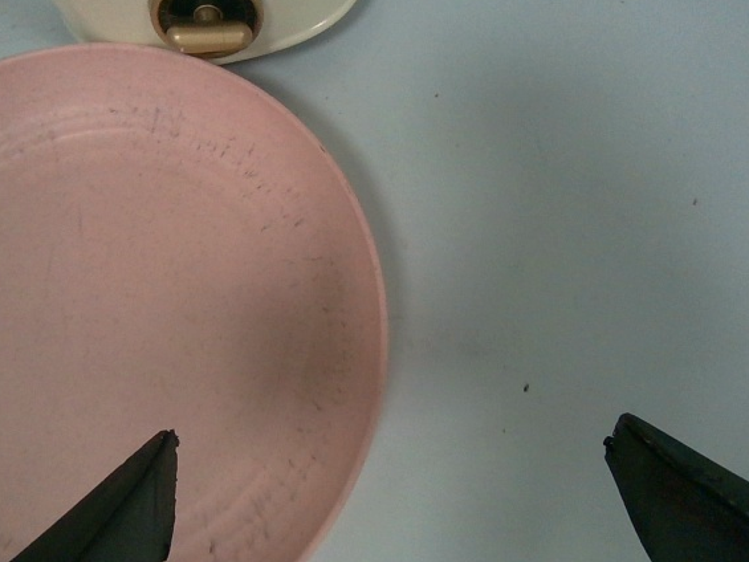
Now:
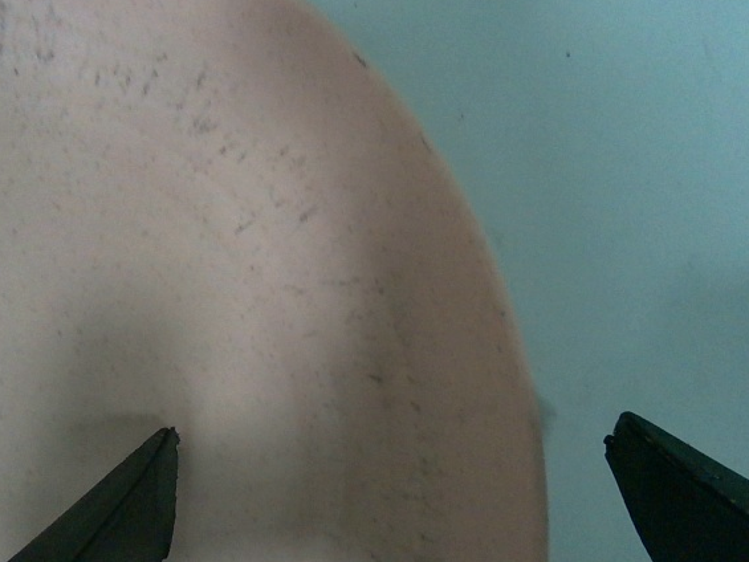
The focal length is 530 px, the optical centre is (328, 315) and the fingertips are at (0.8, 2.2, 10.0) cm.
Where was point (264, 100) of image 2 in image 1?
[281, 163]
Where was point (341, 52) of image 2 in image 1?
[314, 146]
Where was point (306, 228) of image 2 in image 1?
[297, 230]
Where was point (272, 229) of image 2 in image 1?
[280, 229]
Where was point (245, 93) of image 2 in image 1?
[272, 159]
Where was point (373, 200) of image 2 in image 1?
[329, 217]
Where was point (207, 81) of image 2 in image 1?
[254, 152]
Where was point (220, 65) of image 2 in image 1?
[261, 144]
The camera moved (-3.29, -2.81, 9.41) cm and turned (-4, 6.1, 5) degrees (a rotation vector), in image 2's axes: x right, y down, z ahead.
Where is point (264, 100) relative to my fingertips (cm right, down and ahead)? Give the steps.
Match in image 1: (281, 163)
Lens distortion: small
With the camera's turn undone = (281, 163) rotated by (4, -6.1, -5) degrees = (206, 127)
Disparity in x = 206 - 264 = -58 px
Pixels from centre = 206 - 328 = -122 px
Depth = (focal length * move right - pixels from centre * move ahead) / disparity = (530 * (-3.29) - (-122) * 9.41) / (-58) = (-1743.7 - (-1148.02)) / (-58) = -595.68 / (-58) = 10.3 cm
Right of the camera = (x - centre x) * depth / focal length = (264 - 328) * 10.3 / 530 = -1.2 cm
Down from the camera = (y - centre y) * depth / focal length = (100 - 315) * 10.3 / 530 = -4.2 cm
From the fingertips = (right, down, depth) - fingertips = (-1.2, -4.2, 10.3) - (0.8, 2.2, 10.0) = (-2.0, -6.4, 0.3) cm
Between the fingers? no
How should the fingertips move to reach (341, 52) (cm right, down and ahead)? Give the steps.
Match in image 1: (314, 146)
Lens distortion: small
With the camera's turn undone = (314, 146) rotated by (4, -6.1, -5) degrees = (239, 107)
Disparity in x = 239 - 341 = -102 px
Pixels from centre = 239 - 328 = -89 px
Depth = (focal length * move right - pixels from centre * move ahead) / disparity = (530 * (-3.29) - (-89) * 9.41) / (-102) = (-1743.7 - (-837.49)) / (-102) = -906.21 / (-102) = 8.9 cm
Right of the camera = (x - centre x) * depth / focal length = (341 - 328) * 8.9 / 530 = 0.2 cm
Down from the camera = (y - centre y) * depth / focal length = (52 - 315) * 8.9 / 530 = -4.4 cm
From the fingertips = (right, down, depth) - fingertips = (0.2, -4.4, 8.9) - (0.8, 2.2, 10.0) = (-0.6, -6.6, -1.1) cm
Between the fingers? no
